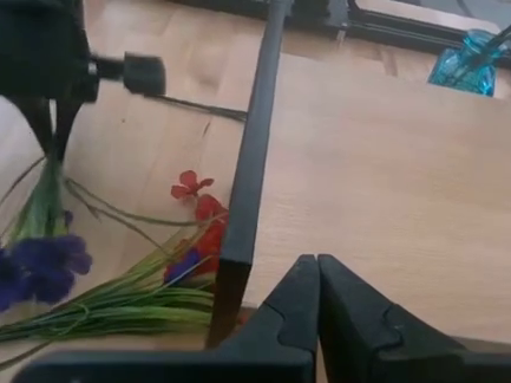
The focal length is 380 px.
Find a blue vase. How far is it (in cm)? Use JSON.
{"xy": [466, 75], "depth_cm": 41.7}
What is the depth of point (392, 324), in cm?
6.6
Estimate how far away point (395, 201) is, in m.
0.20
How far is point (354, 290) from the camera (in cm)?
8.0
